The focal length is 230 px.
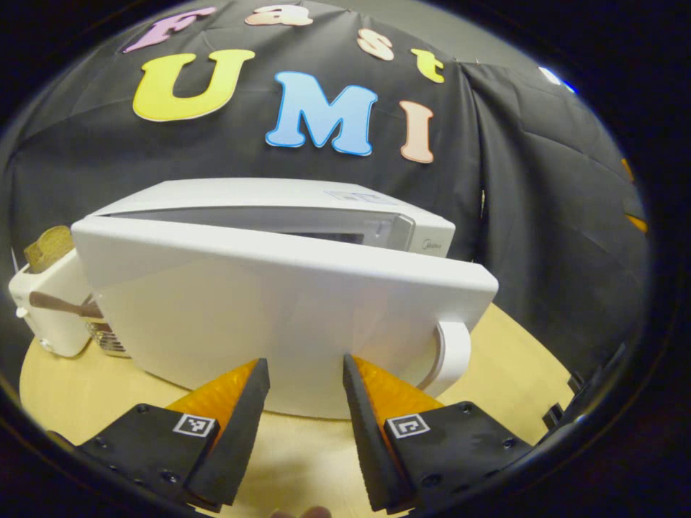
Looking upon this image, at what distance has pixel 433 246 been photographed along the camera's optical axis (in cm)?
28.4

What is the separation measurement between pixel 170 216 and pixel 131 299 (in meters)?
0.098

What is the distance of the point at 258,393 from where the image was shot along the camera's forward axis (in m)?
0.098

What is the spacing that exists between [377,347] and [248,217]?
0.173 m

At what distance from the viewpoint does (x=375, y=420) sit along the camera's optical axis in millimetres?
72

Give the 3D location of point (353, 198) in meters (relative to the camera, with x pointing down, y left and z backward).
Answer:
(-0.094, -0.012, -0.308)

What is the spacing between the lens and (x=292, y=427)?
220mm

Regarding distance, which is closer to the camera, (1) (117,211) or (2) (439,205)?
(1) (117,211)

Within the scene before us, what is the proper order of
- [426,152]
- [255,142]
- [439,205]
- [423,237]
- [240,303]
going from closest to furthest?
1. [240,303]
2. [423,237]
3. [255,142]
4. [426,152]
5. [439,205]

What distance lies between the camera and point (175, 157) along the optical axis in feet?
1.425

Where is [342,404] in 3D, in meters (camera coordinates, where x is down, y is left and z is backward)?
(0.175, -0.005, -0.200)

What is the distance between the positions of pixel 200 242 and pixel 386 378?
13.5 centimetres

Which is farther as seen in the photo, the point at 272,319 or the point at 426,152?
the point at 426,152

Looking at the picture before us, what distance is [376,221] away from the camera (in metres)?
0.267

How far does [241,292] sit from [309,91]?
0.773m

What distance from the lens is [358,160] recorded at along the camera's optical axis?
0.747 meters

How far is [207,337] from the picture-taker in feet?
0.462

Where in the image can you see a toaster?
[47, 309]
